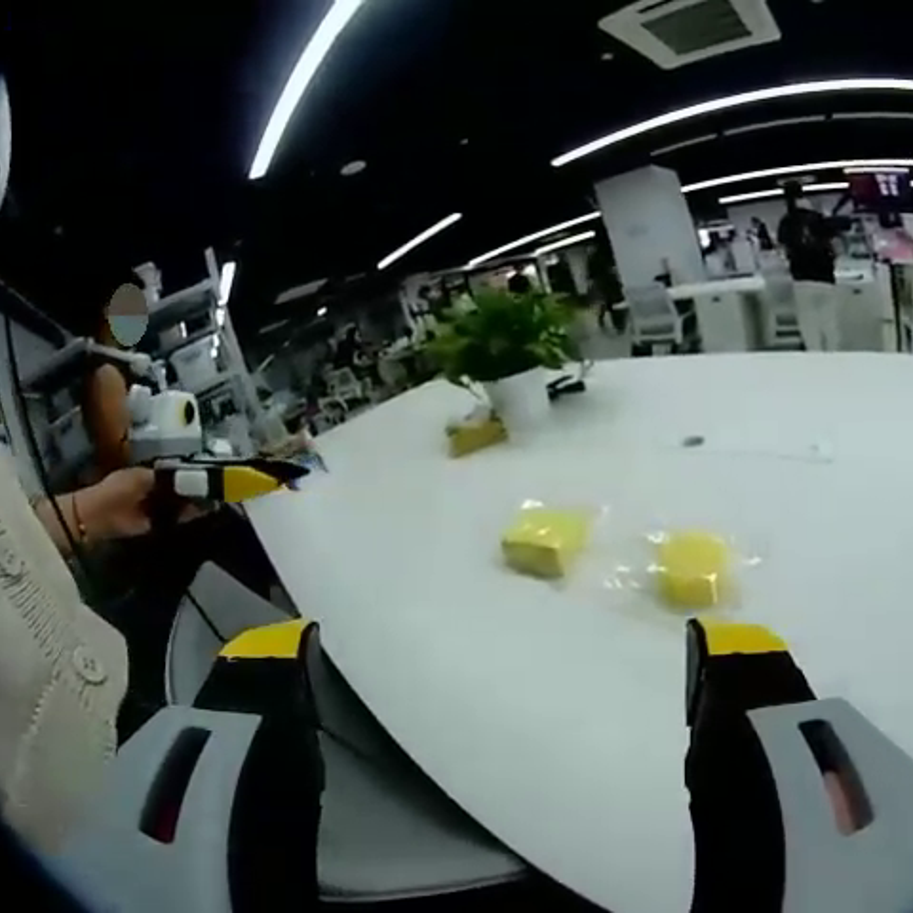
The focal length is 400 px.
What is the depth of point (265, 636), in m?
0.088
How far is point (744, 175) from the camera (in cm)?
403.5
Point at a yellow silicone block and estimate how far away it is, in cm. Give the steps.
Pixel: (543, 543)
Edge pixels: (503, 538), (582, 546)
Span in pixels = √((582 − 503)² + (546 − 538)²) = 79 px
True span ≈ 9.3 cm
Distance from the camera = focal length × true span ÷ span in pixels = 400 × 9.3 ÷ 79 = 47.1 cm
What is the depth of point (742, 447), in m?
0.544
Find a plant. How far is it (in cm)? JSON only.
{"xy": [512, 333], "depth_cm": 86.9}
